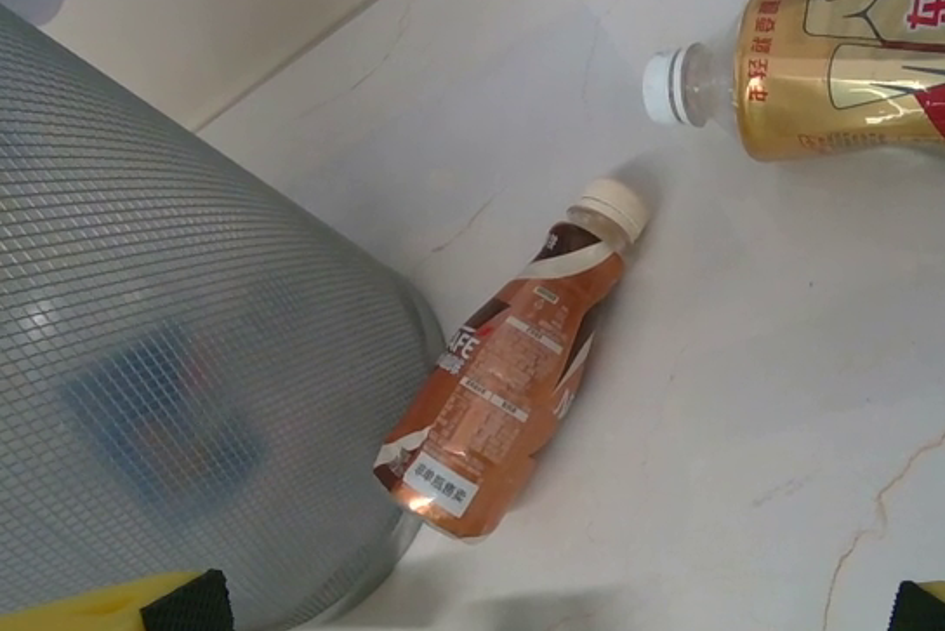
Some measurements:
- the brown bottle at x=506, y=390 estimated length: 16 centimetres
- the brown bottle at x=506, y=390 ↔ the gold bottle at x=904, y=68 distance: 17 centimetres
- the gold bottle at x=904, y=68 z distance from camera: 21 centimetres
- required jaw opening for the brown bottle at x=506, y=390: 5 centimetres
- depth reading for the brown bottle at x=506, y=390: 27 centimetres
